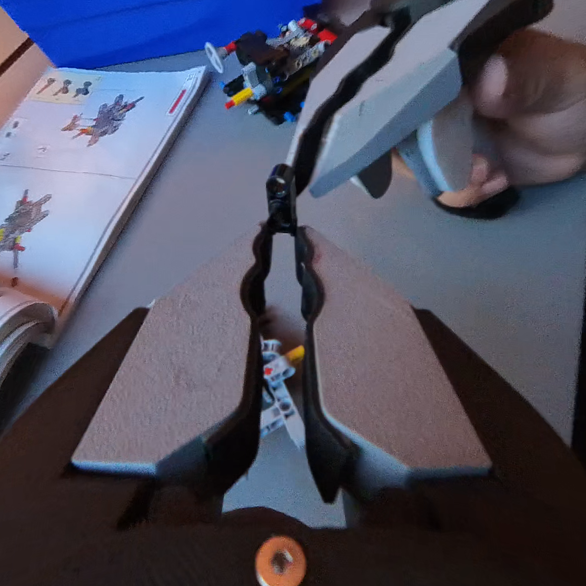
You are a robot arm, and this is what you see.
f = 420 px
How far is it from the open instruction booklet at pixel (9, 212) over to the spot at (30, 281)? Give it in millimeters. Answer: 81 mm.
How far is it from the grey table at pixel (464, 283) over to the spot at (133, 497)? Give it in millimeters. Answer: 212 mm.
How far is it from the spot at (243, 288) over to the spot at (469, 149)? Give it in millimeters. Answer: 126 mm.
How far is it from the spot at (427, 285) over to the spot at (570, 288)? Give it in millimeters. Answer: 70 mm.
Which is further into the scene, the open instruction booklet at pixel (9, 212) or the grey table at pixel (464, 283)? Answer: The open instruction booklet.
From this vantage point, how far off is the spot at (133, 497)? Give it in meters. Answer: 0.062 m.
